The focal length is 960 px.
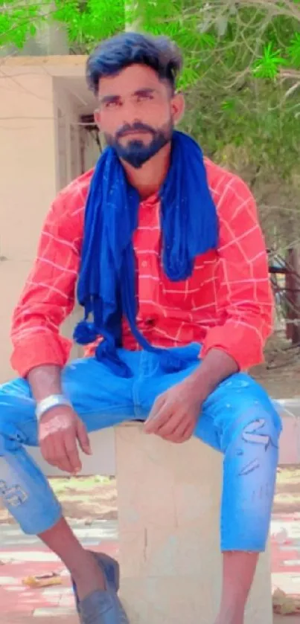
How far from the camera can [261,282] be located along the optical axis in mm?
2682

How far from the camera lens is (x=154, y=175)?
9.36ft

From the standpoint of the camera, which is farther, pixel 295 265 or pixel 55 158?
pixel 295 265

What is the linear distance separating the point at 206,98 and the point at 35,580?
17.4 ft

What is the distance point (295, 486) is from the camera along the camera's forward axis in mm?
6078

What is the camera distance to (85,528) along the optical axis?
4848mm

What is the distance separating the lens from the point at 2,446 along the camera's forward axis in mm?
2527

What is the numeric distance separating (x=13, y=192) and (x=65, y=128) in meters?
0.92

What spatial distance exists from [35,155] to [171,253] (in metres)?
4.02

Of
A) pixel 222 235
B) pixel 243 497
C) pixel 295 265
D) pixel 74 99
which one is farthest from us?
pixel 295 265

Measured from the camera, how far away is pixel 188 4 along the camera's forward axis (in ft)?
17.6

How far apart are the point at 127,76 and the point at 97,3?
2.54 meters

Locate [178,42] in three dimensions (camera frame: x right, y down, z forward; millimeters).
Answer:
(156, -1493, 5289)

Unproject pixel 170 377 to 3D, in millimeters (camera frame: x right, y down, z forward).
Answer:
(59, 184, 2693)

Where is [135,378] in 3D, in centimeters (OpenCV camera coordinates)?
(-4, 19, 274)

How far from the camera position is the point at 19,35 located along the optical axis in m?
5.59

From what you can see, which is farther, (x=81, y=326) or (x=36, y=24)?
(x=36, y=24)

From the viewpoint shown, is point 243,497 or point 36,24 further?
point 36,24

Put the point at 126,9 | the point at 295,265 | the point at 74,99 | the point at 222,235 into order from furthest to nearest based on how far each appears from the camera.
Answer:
1. the point at 295,265
2. the point at 74,99
3. the point at 126,9
4. the point at 222,235

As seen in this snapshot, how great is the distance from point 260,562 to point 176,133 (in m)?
1.32

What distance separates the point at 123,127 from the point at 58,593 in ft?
5.74

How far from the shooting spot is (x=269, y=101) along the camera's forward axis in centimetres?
735

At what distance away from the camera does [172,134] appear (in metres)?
2.89
